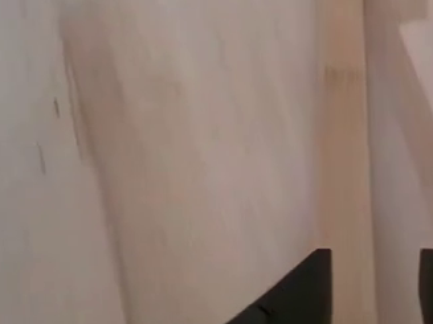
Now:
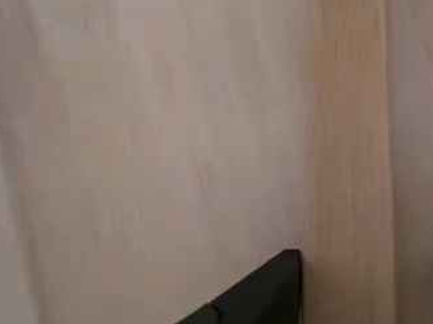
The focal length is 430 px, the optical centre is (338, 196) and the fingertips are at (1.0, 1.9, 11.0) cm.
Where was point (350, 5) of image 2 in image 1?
[343, 88]
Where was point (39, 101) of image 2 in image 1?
[125, 146]
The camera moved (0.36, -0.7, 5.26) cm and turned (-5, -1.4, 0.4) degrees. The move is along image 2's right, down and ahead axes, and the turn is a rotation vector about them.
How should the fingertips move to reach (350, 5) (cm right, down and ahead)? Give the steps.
Same point in image 1: (343, 88)
Lens distortion: small
With the camera's turn undone = (343, 88) rotated by (5, 1.4, -0.4) degrees = (353, 47)
Shift in y = 47 - 5 = 42 px
Pixels from centre = 47 - 196 = -149 px
Depth = (focal length * move down - pixels from centre * move ahead) / shift = (430 * (-0.7) - (-149) * 5.26) / 42 = (-301 - (-783.74)) / 42 = 482.74 / 42 = 11.5 cm
Right of the camera = (x - centre x) * depth / focal length = (350 - 338) * 11.5 / 430 = 0.3 cm
Down from the camera = (y - centre y) * depth / focal length = (5 - 196) * 11.5 / 430 = -5.1 cm
Offset = (right, down, depth) - fingertips = (0.3, -5.1, 11.5) - (1.0, 1.9, 11.0) = (-0.7, -7.0, 0.5) cm
Between the fingers? no
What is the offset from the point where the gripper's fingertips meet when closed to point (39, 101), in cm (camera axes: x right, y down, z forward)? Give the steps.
Same point in image 1: (125, 146)
Lens distortion: small
With the camera's turn undone = (125, 146) rotated by (5, 1.4, -0.4) degrees = (135, 110)
Shift in x = 135 - 39 = 96 px
Pixels from centre = 135 - 338 = -203 px
Depth = (focal length * move right - pixels from centre * move ahead) / shift = (430 * 0.36 - (-203) * 5.26) / 96 = (154.8 - (-1067.78)) / 96 = 1222.58 / 96 = 12.7 cm
Right of the camera: about -9.0 cm
Down from the camera: about -2.9 cm
Offset = (right, down, depth) - fingertips = (-9.0, -2.9, 12.7) - (1.0, 1.9, 11.0) = (-10.0, -4.8, 1.7) cm
Between the fingers? no
